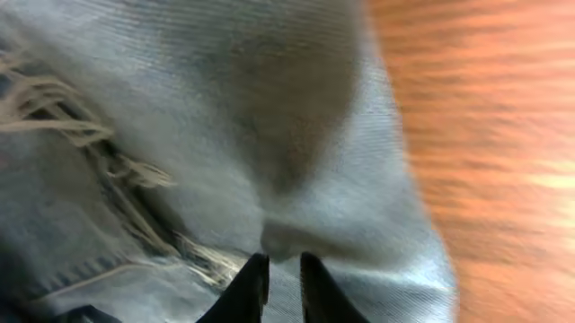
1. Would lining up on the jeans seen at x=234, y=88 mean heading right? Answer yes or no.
no
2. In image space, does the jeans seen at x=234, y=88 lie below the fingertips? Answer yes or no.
No.
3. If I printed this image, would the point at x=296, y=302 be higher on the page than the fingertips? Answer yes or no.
No.
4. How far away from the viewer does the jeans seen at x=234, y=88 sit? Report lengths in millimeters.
That's 73 mm.
